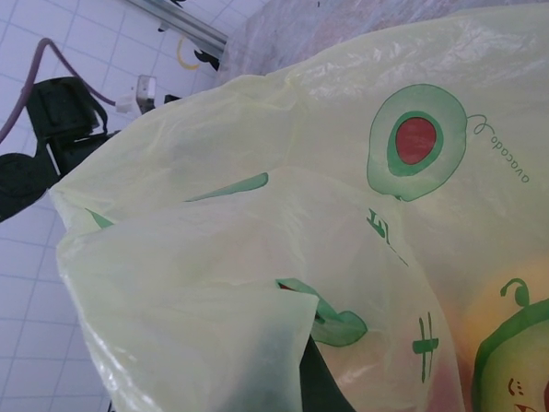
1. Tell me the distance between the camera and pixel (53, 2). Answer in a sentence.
The distance from the camera to pixel (53, 2) comes out to 671 mm.
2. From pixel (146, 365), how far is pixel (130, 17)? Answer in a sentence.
Measured point to point, pixel (146, 365) and pixel (130, 17) are 831 mm apart.
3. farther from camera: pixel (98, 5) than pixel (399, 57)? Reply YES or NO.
YES
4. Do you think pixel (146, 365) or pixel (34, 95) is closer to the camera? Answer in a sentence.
In the depth comparison of pixel (146, 365) and pixel (34, 95), the closer one is pixel (146, 365).
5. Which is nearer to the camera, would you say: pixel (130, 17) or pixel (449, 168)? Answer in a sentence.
For pixel (130, 17) versus pixel (449, 168), closer to the camera is pixel (449, 168).
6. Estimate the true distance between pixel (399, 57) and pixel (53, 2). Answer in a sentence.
A straight line from pixel (399, 57) to pixel (53, 2) would be 719 mm long.
